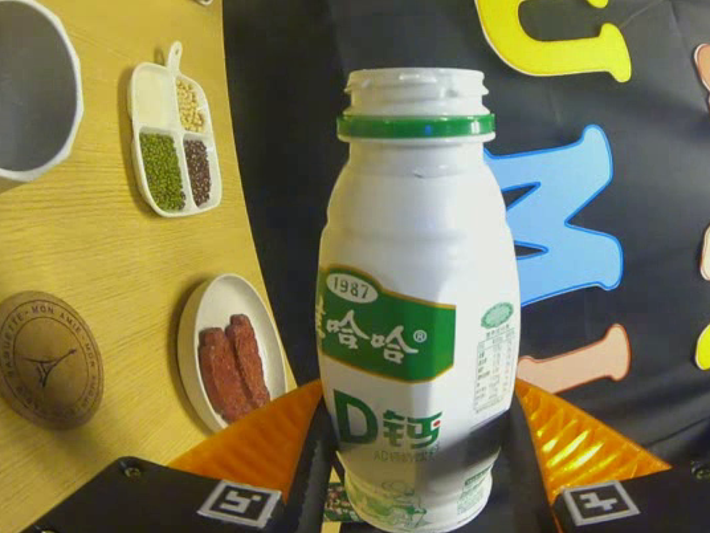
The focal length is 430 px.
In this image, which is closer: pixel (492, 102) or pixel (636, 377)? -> pixel (492, 102)
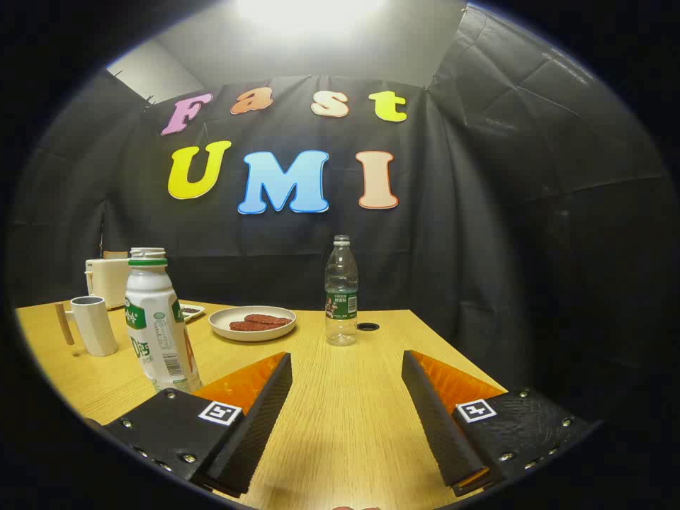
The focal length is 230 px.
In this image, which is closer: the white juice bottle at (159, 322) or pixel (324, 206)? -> white juice bottle at (159, 322)
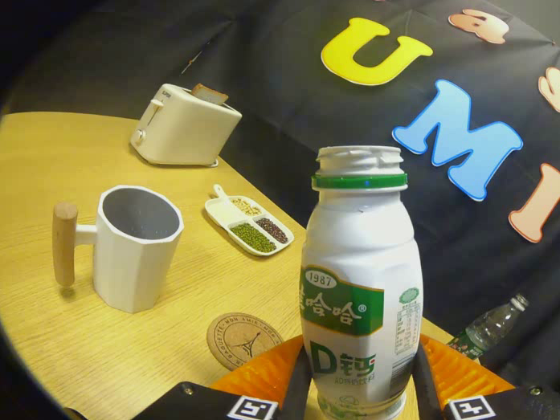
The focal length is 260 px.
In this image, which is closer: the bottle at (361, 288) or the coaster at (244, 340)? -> bottle
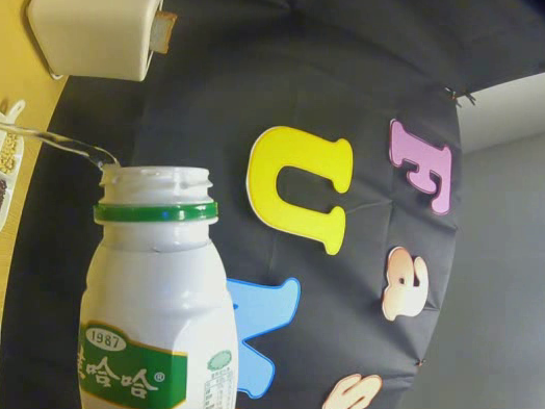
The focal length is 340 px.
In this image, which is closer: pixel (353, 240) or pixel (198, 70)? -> pixel (198, 70)
